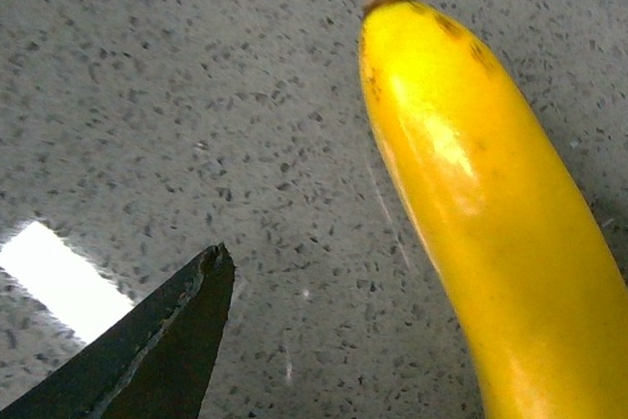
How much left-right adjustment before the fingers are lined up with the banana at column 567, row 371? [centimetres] 2.6 right
